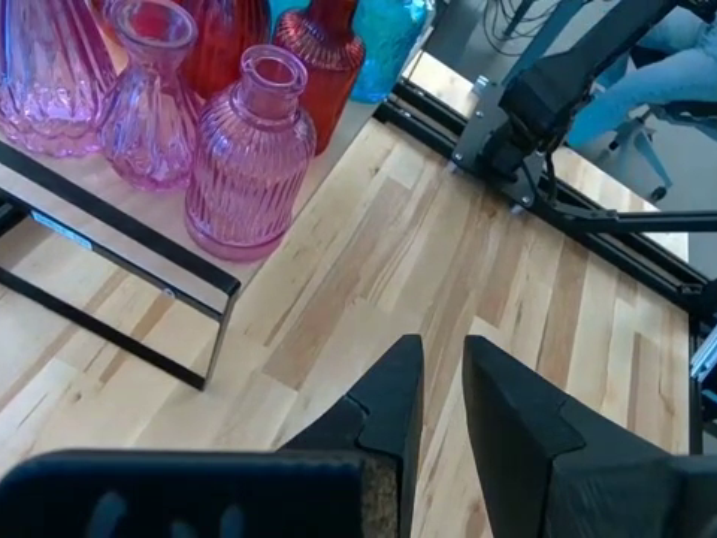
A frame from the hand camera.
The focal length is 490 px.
Q: I'd like the distance from the camera to pixel column 502, row 232. (Unit: millimeters)
A: 622 millimetres
Q: Is pixel column 196, row 269 more in the foreground than pixel column 312, row 106? (yes/no)
A: yes
Q: What is the distance between pixel column 39, row 383 and pixel column 196, row 269, measured point to point in millimeters?
A: 206 millimetres
Q: i need the depth for pixel column 453, row 39
(Unit: millimeters)
A: 2310 millimetres
Q: Please compute the straight-line distance between pixel column 502, row 232 and pixel column 453, row 39. (Unit: millimeters)
A: 2013 millimetres
